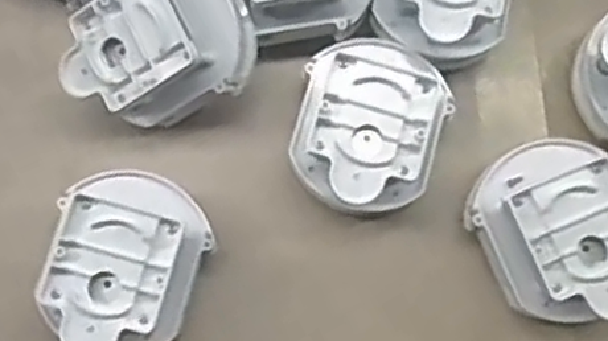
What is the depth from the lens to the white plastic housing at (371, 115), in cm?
36.7
